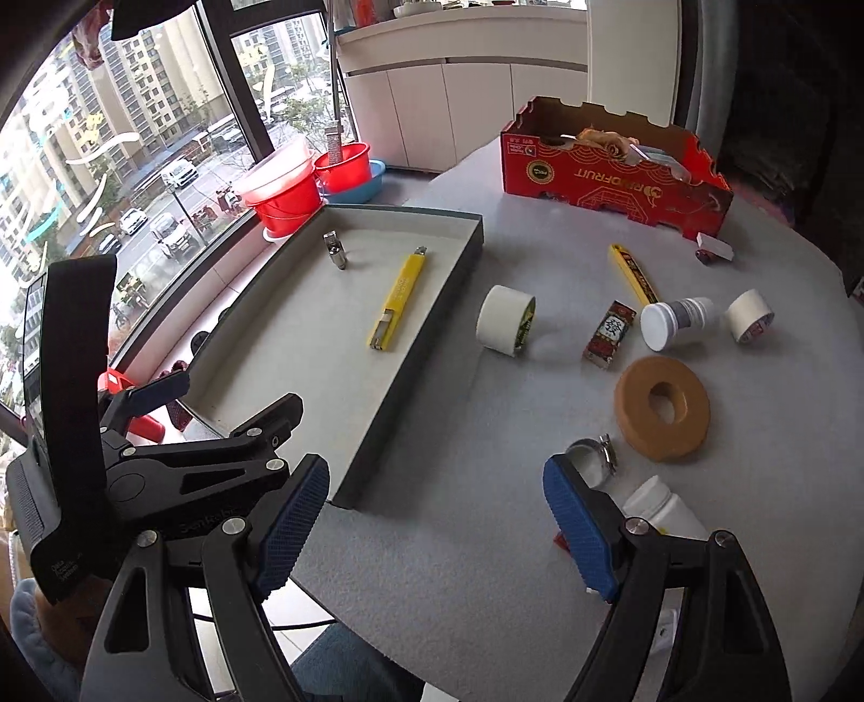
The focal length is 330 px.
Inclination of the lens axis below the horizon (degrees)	54°
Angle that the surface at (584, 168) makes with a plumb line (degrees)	2°
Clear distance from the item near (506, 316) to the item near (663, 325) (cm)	9.6 cm
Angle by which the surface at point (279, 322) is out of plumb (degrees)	90°
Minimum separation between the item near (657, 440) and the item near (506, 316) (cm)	7.4 cm
